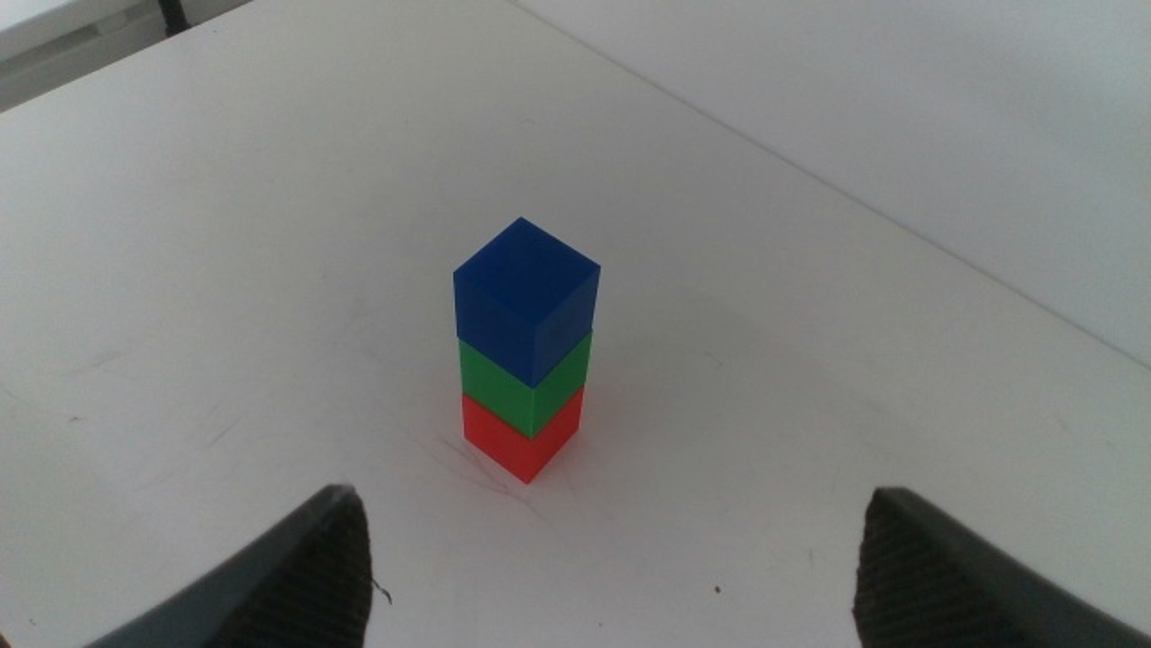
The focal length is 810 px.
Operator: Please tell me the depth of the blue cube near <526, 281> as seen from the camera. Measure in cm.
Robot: 36.6
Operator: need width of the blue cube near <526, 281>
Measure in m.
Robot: 0.068
